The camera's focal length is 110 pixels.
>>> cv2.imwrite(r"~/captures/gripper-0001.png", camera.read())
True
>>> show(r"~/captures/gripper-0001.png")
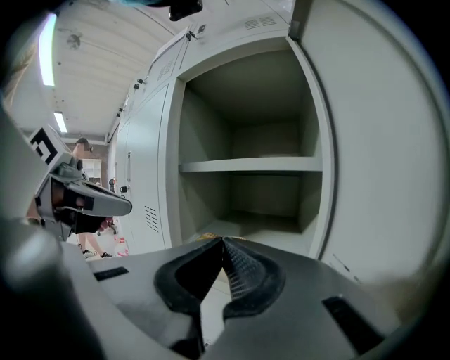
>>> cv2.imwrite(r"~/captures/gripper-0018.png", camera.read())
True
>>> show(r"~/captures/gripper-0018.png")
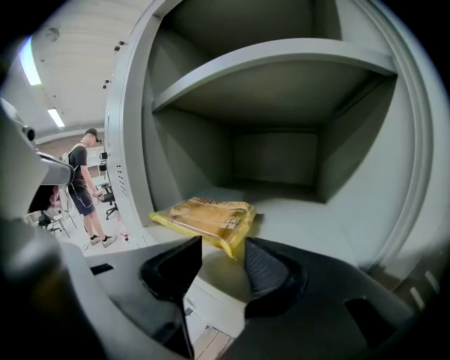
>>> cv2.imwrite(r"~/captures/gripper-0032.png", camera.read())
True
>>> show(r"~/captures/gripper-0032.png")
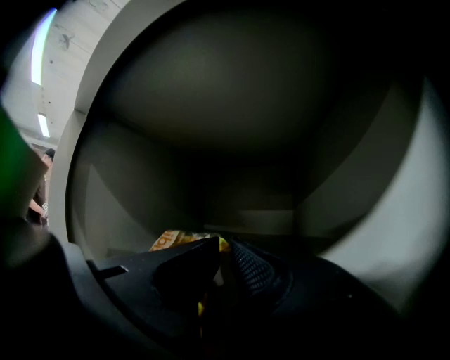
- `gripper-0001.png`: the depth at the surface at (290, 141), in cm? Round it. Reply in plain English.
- From where the picture was taken, the surface at (290, 141) is about 41 cm away.
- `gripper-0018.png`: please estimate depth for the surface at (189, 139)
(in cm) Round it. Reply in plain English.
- The surface at (189, 139) appears at a camera distance of 23 cm.
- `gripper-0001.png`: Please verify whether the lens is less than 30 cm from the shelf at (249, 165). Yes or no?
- yes
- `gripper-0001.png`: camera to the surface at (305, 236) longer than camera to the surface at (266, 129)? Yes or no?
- no
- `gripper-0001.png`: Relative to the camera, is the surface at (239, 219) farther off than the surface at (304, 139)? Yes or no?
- yes
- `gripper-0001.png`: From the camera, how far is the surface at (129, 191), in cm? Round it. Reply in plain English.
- The z-distance from the camera to the surface at (129, 191) is 30 cm.
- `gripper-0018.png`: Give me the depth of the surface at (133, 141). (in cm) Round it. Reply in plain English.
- The range from the camera to the surface at (133, 141) is 11 cm.
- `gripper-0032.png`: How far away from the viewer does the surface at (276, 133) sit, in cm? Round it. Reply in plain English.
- Measured from the camera, the surface at (276, 133) is 17 cm away.
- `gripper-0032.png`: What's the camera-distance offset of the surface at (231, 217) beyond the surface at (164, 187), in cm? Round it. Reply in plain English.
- The surface at (231, 217) is farther from the camera than the surface at (164, 187) by 13 cm.
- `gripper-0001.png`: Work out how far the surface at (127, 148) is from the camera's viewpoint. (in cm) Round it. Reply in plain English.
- In camera coordinates, the surface at (127, 148) has a depth of 31 cm.
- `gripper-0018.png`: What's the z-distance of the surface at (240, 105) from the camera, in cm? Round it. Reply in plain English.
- Along the camera's viewing axis, the surface at (240, 105) is 19 cm out.
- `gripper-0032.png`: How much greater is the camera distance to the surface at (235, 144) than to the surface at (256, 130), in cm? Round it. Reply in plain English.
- The camera's distance to the surface at (235, 144) is greater than its distance to the surface at (256, 130) by 5 cm.
